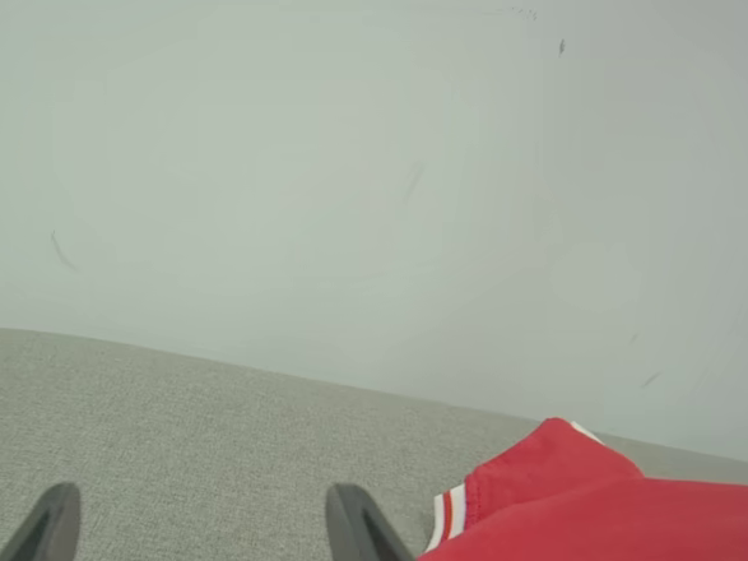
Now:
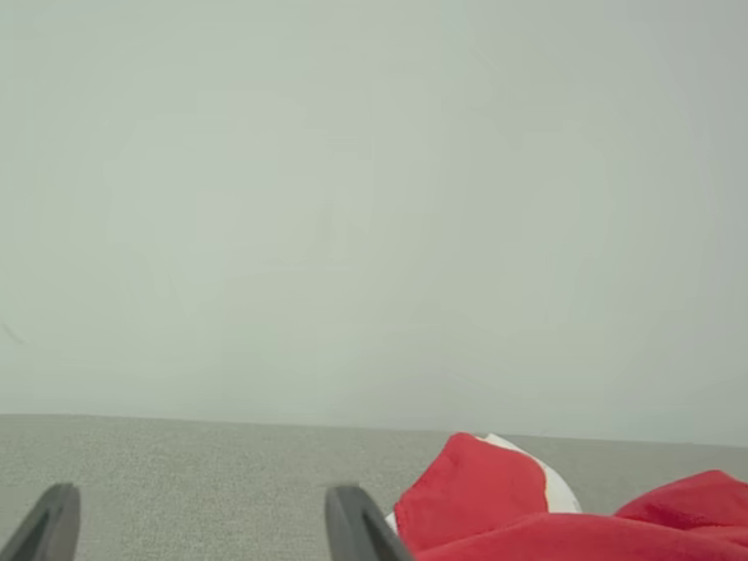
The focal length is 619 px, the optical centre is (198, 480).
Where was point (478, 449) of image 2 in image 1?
[570, 436]
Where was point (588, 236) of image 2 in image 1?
[704, 222]
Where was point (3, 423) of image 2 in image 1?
[37, 339]
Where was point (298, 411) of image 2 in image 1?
[351, 372]
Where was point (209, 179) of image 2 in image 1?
[295, 101]
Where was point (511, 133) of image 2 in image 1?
[641, 92]
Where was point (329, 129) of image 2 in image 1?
[437, 60]
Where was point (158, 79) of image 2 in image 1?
out of view
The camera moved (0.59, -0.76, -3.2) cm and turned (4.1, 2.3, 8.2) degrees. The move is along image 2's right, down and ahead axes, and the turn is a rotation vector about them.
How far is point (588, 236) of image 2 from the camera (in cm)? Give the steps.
In image 1: (704, 222)
Lens distortion: too large to triangulate
Depth by eye ~ 54.6 cm
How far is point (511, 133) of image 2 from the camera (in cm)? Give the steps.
In image 1: (641, 92)
Lens distortion: too large to triangulate
Depth by eye ~ 51.5 cm
